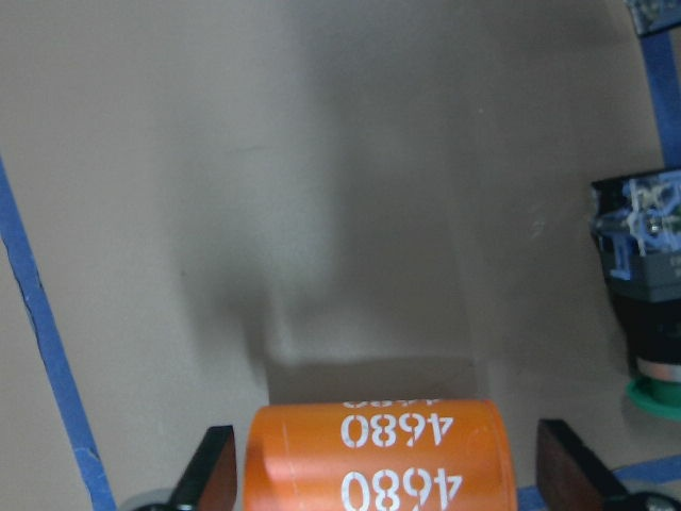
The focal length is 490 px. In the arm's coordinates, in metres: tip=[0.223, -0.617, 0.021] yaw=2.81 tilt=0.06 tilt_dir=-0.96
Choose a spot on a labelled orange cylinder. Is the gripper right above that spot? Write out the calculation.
Labelled orange cylinder: pixel (433, 455)
Where the gripper would land: (381, 434)
Gap right in the picture ≈ 0.015 m
Gap up in the picture ≈ 0.000 m
Picture right, in the arm's axes = (cos(yaw), sin(yaw)) = (cos(2.81), sin(2.81)) = (-0.946, 0.326)
Picture up, in the arm's axes = (-sin(yaw), cos(yaw)) = (-0.326, -0.946)
Move = gap right * picture right + gap up * picture up = 0.015 * (-0.946, 0.326) + 0.000 * (-0.326, -0.946) = (-0.014, 0.005) m
New position = tip + move = (0.223, -0.617) + (-0.014, 0.005) = (0.209, -0.612) m
Length of the move = sqrt((-0.014)^2 + 0.005^2) = 0.015 m
Lined up (within 0.02 m)? 0.015 < 0.02, so yes
